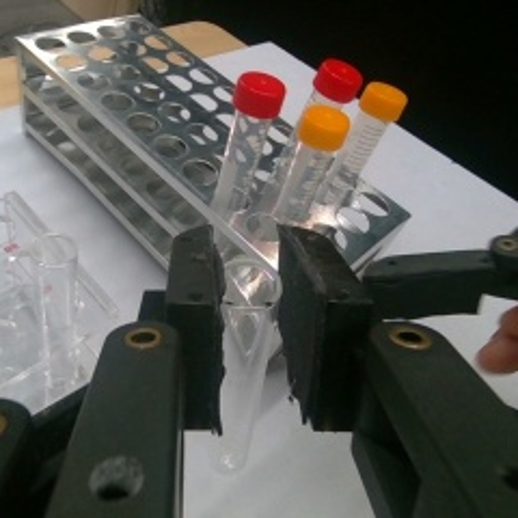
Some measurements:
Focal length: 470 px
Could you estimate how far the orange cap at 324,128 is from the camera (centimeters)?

19.4cm

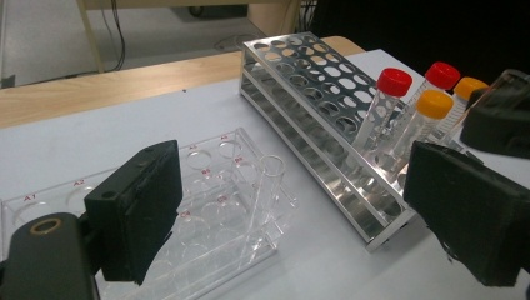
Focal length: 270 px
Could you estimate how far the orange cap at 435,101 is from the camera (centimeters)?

17.9cm

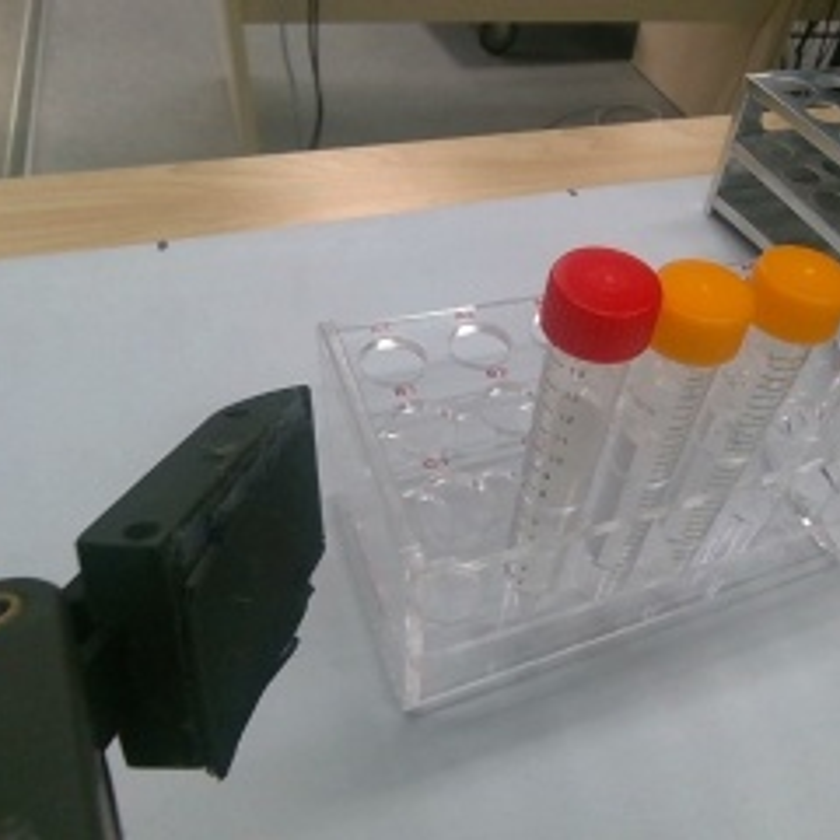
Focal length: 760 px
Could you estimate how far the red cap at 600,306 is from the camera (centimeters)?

12.9cm

